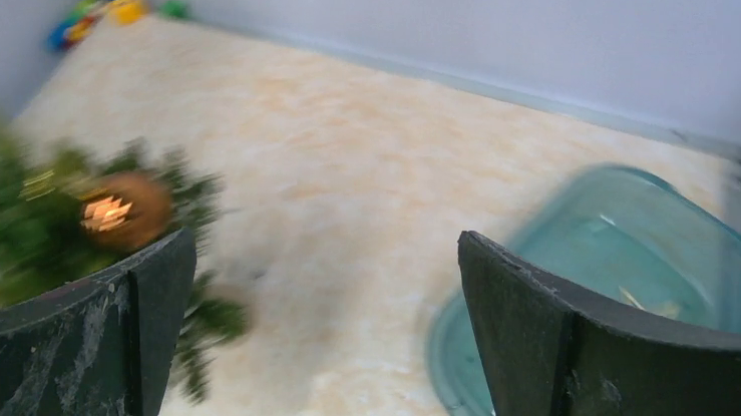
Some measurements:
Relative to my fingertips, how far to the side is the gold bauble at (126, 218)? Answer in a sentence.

The left/right displacement of the gold bauble at (126, 218) relative to the tool tip is 11 centimetres to the left.

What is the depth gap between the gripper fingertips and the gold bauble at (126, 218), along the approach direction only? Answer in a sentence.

The approach-axis offset between the TCP and the gold bauble at (126, 218) is 6 centimetres.

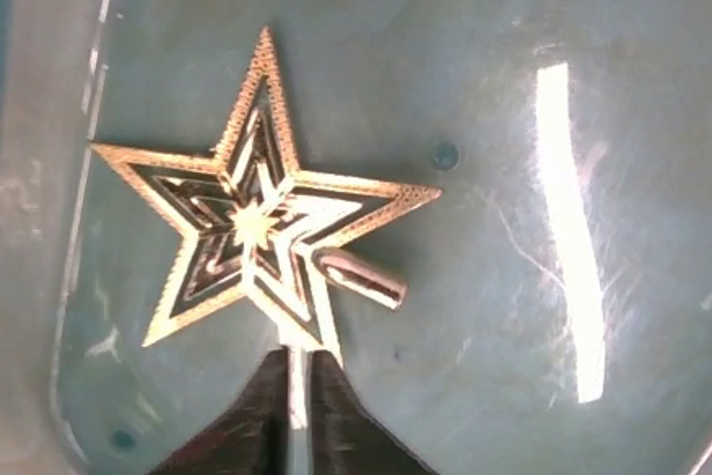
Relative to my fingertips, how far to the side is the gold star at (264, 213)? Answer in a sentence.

The left/right displacement of the gold star at (264, 213) relative to the tool tip is 1 centimetre to the left.

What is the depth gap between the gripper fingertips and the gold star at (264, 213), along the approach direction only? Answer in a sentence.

The approach-axis offset between the TCP and the gold star at (264, 213) is 5 centimetres.

